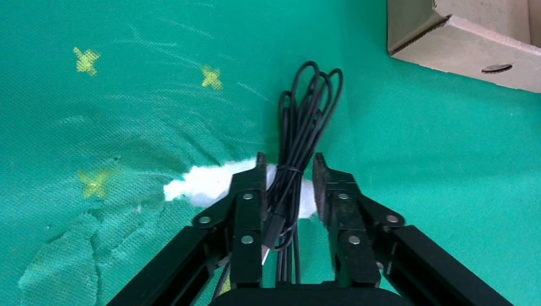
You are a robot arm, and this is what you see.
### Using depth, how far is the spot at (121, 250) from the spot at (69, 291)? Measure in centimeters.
approx 2.7cm

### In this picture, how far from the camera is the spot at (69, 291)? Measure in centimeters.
Close to 12.8cm.

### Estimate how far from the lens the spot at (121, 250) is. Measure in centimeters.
Close to 13.5cm.

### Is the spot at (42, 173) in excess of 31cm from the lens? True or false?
false

